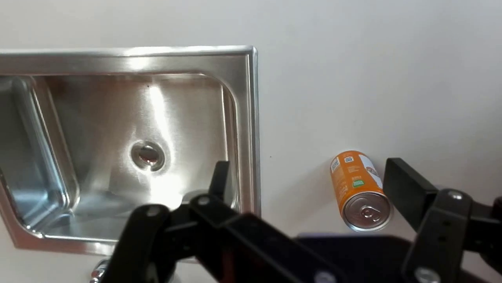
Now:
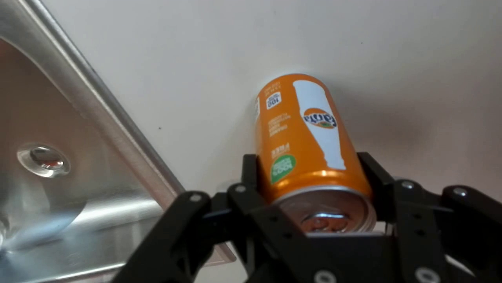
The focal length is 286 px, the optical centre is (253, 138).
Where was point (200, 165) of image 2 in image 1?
[282, 185]
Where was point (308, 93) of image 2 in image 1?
[365, 160]
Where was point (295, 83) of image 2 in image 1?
[359, 155]
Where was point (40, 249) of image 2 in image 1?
[110, 220]
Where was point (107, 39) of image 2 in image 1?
[278, 106]
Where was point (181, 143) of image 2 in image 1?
[280, 168]
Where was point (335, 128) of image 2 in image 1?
[379, 178]
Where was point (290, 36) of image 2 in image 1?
[362, 133]
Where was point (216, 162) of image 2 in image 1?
[293, 187]
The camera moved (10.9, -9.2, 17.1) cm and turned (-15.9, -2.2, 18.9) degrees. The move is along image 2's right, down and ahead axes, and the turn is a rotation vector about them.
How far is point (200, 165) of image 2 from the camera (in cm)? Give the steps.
Match in image 1: (282, 185)
Lens distortion: small
With the camera's turn undone = (282, 185) rotated by (15.9, 2.2, -18.9) degrees = (294, 93)
Parallax in x = 294 - 200 = 94 px
Pixels from centre = 294 - 253 = 41 px
Depth = (focal length × move right - pixels from centre × move ahead) / parallax = (286 × 10.9 - 41 × 17.1) / 94 = (3117.4 - 701.1) / 94 = 2416.3 / 94 = 25.7 cm
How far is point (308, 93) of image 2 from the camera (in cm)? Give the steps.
Match in image 1: (365, 160)
Lens distortion: small
With the camera's turn undone = (365, 160) rotated by (15.9, 2.2, -18.9) degrees = (370, 39)
Parallax in x = 370 - 308 = 62 px
Pixels from centre = 370 - 253 = 117 px
Depth = (focal length × move right - pixels from centre × move ahead) / parallax = (286 × 10.9 - 117 × 17.1) / 62 = (3117.4 - 2000.7) / 62 = 1116.7 / 62 = 18.0 cm
